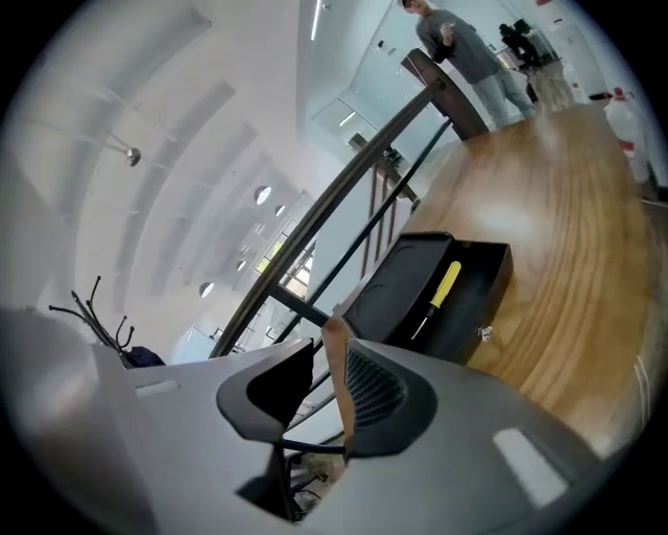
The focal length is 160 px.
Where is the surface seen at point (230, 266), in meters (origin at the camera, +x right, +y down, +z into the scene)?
(-3.532, 0.043, 4.937)

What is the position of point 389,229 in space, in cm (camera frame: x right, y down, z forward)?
(81.8, -51.5, 213.4)

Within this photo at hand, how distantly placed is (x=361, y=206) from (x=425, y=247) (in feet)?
6.499

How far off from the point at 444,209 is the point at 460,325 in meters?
0.358

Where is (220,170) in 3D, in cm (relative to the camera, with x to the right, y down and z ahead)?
(-264.0, -225.3, 296.3)

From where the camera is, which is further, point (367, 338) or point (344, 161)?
point (344, 161)

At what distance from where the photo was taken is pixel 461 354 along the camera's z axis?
164 mm

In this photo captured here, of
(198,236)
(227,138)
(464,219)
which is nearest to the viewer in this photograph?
(464,219)

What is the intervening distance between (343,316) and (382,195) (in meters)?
2.169

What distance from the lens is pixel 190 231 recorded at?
3.307m

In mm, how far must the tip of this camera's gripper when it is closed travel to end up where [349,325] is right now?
234

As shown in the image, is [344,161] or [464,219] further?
[344,161]

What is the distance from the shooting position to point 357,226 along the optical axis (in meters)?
2.086

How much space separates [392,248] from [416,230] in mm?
166

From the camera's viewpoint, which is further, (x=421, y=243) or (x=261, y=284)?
(x=261, y=284)

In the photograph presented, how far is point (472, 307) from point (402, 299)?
0.378 feet

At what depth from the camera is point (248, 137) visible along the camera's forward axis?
9.514 ft

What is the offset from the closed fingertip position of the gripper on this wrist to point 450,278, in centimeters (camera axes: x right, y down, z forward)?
(21.8, -3.0, 13.7)

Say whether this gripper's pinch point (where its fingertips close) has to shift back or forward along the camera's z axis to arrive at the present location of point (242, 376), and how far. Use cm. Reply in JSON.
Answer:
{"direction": "back", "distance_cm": 5.4}

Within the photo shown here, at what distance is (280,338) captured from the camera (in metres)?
0.712

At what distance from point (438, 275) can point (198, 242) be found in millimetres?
5472

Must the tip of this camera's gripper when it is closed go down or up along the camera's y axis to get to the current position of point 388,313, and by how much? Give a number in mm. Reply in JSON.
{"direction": "down", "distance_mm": 31}

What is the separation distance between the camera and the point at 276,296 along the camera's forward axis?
65.4 cm

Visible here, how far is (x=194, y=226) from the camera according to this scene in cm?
333.7

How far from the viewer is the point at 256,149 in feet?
11.153

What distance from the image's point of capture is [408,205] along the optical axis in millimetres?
2138

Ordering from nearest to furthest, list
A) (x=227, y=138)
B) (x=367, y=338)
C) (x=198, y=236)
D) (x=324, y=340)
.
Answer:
(x=367, y=338), (x=324, y=340), (x=227, y=138), (x=198, y=236)
